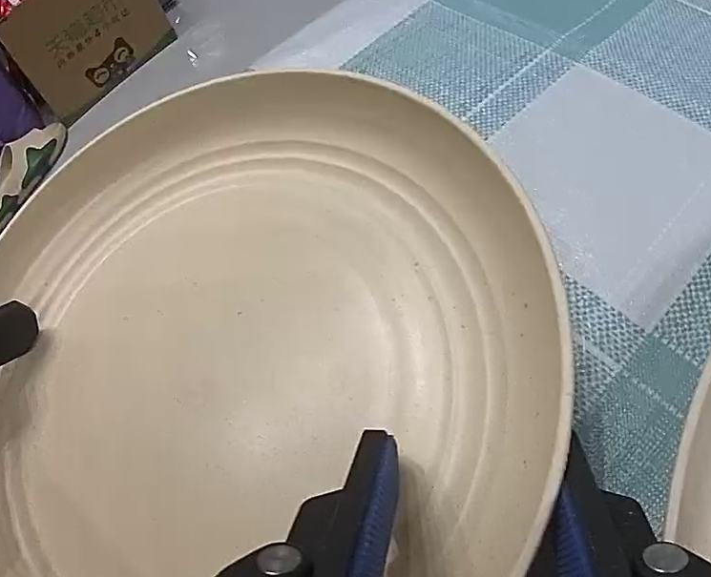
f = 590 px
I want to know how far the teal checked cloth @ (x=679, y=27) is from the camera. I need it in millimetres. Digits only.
183
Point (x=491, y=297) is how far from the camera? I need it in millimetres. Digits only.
135
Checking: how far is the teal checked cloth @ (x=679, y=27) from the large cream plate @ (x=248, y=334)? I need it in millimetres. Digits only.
189
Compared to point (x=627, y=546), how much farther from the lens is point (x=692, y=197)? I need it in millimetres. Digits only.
71
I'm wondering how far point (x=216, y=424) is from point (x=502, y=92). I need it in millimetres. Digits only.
138
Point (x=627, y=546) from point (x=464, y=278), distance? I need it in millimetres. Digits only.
80
